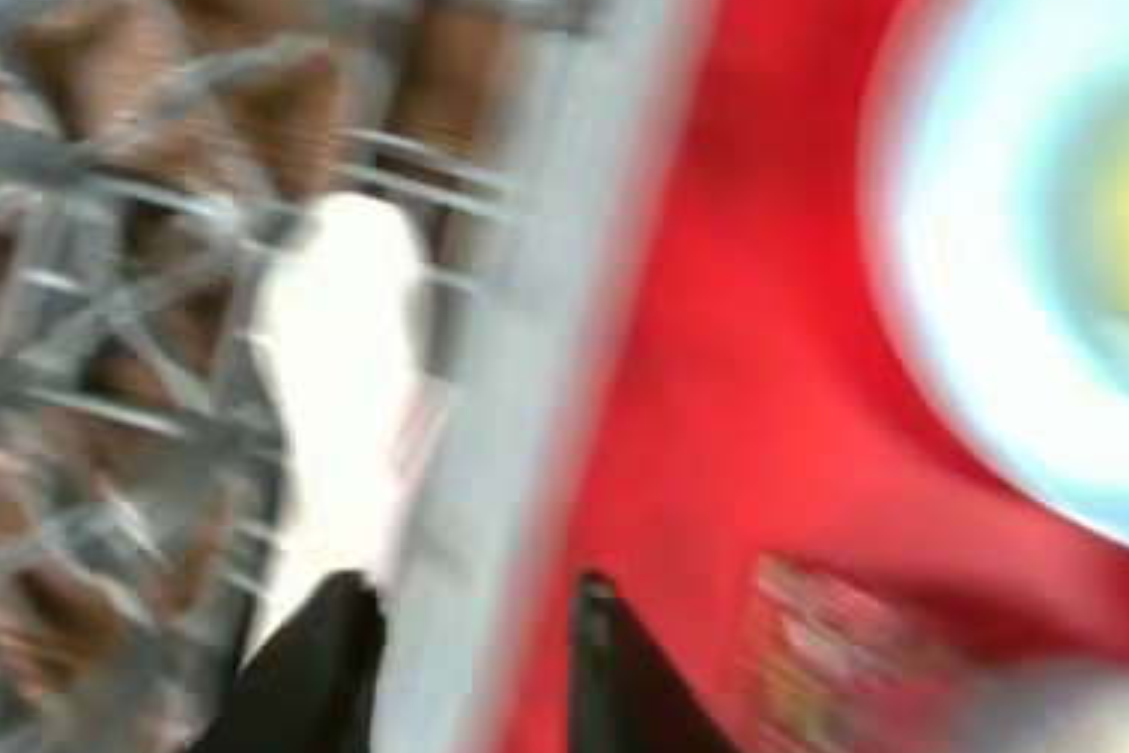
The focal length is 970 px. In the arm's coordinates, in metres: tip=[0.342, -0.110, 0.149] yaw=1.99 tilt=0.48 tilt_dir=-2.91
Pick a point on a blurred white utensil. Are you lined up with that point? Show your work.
Blurred white utensil: at (338, 369)
Where the gripper would land: (411, 438)
Error right in the image ≈ -0.016 m
Error up in the image ≈ 0.015 m
Image right, in the arm's axes = (cos(yaw), sin(yaw)) = (cos(1.99), sin(1.99)) = (-0.407, 0.913)
Image up, in the arm's axes = (-sin(yaw), cos(yaw)) = (-0.913, -0.407)
Move = error right * image right + error up * image up = -0.016 * (-0.407, 0.913) + 0.015 * (-0.913, -0.407) = (-0.007, -0.021) m
New position = tip + move = (0.342, -0.110) + (-0.007, -0.021) = (0.335, -0.131) m
Length of the move = sqrt((-0.007)^2 + (-0.021)^2) = 0.022 m
Lined up (within 0.02 m)? 0.022 >= 0.02, so no
